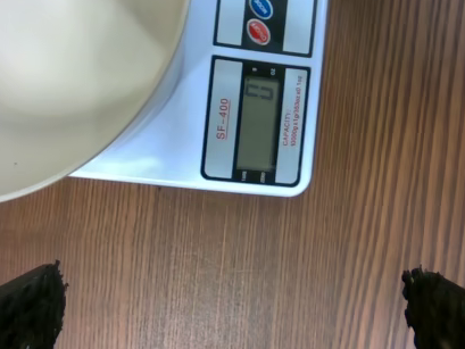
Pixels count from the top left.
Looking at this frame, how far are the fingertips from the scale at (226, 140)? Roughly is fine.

Around 5 inches, I'd say.

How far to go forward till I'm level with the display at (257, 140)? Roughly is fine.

Still 5 inches.

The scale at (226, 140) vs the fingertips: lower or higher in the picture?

The scale at (226, 140) is higher in the picture.

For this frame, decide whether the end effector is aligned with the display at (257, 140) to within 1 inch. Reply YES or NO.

YES

